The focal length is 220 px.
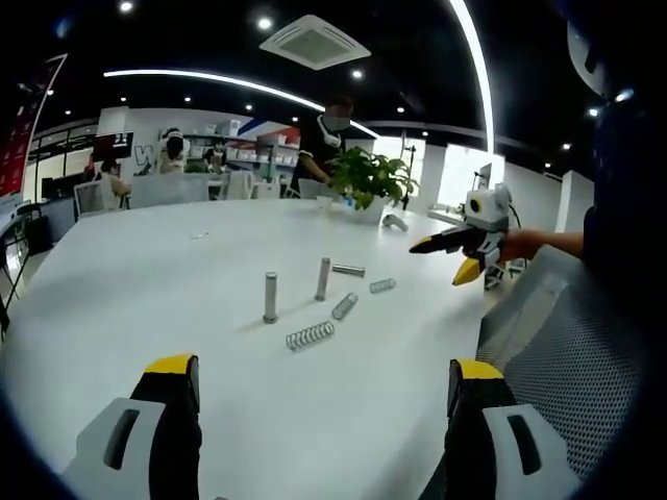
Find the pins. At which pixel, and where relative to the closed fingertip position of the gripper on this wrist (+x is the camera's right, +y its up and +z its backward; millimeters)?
(272, 297), offset (-64, 17, -109)

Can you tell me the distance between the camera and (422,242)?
1.221 feet

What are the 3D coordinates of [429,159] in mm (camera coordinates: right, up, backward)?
(2474, 2429, -4656)

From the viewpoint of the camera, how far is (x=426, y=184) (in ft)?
15.772

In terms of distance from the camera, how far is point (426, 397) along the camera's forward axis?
154 millimetres

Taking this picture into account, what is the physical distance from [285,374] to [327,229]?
22.41 inches

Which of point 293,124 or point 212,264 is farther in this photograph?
point 293,124

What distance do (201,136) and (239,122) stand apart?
36.92 inches

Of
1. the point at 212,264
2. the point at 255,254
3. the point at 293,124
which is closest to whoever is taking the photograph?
the point at 212,264

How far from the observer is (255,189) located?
2981 mm

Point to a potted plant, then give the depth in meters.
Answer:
(367, 180), 0.838 meters

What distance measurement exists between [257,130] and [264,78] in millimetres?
1378

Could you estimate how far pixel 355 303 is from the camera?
11.86 inches

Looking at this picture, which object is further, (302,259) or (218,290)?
(302,259)

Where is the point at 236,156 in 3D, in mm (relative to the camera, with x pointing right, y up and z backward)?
(-2124, 2303, -4308)

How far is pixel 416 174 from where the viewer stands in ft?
16.190

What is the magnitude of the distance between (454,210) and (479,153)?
1.878 m

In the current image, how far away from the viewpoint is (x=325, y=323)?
0.807 ft

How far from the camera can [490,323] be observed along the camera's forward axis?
0.937ft
